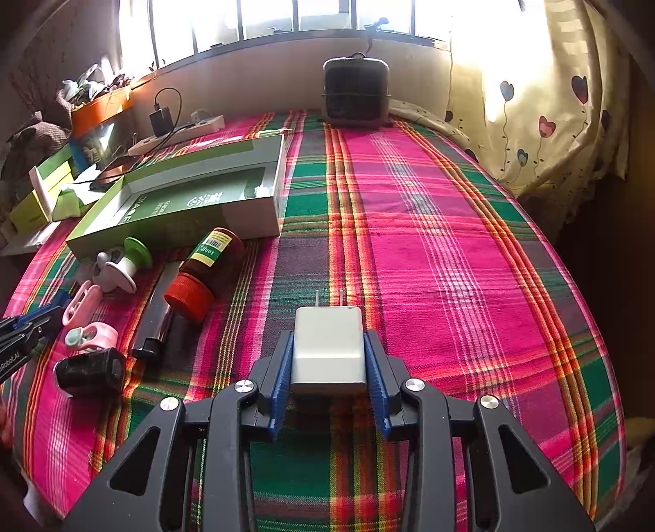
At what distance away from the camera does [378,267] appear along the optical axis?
0.537 feet

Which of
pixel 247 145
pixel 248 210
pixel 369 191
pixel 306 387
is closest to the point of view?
pixel 306 387

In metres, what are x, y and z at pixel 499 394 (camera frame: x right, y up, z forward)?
(0.093, -0.064, 0.099)

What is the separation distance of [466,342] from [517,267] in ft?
0.304

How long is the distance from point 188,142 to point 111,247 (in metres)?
0.370

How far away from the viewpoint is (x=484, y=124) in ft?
1.329

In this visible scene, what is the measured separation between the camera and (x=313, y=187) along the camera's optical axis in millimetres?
237

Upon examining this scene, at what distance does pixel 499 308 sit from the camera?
135 millimetres

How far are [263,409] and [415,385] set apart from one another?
50 millimetres

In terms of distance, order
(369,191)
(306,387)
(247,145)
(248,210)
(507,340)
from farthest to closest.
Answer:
(247,145) > (369,191) > (248,210) > (507,340) > (306,387)

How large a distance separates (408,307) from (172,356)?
142 millimetres

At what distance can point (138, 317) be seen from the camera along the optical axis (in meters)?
0.140

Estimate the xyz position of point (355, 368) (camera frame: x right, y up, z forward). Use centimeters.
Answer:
(1.2, -3.9, 10.0)

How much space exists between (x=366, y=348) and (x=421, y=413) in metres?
0.045

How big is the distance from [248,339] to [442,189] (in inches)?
9.13

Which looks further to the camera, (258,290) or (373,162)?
(373,162)

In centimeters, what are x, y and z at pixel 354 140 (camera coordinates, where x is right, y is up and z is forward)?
(4.3, 19.8, 33.5)

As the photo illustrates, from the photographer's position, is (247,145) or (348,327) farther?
(247,145)

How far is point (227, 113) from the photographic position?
21.02 inches

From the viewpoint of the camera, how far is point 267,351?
4.97 inches

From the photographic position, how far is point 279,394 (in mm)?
77

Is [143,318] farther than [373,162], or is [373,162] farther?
[373,162]

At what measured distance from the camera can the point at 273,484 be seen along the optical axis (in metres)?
0.080
